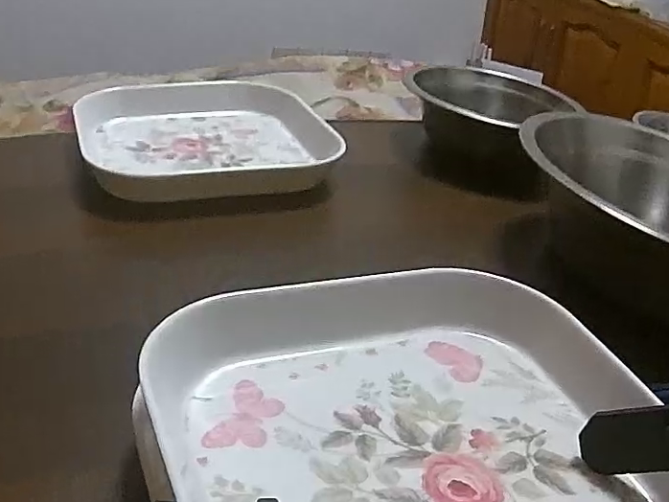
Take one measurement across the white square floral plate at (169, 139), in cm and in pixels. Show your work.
Physical size ≈ 14.9 cm
Edge pixels: (80, 148), (334, 130)
Size in pixels = sqrt((334 - 80)^2 + (148 - 130)^2) = 255 px
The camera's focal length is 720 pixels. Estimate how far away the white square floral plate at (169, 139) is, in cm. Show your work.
Distance from the camera = focal length * physical size / size in pixels = 720 * 14.9 / 255 = 42.1 cm
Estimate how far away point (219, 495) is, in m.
0.17
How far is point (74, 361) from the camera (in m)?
0.26
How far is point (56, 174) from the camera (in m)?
0.38
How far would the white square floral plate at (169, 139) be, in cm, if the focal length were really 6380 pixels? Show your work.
Distance from the camera = focal length * physical size / size in pixels = 6380 * 14.9 / 255 = 372.8 cm
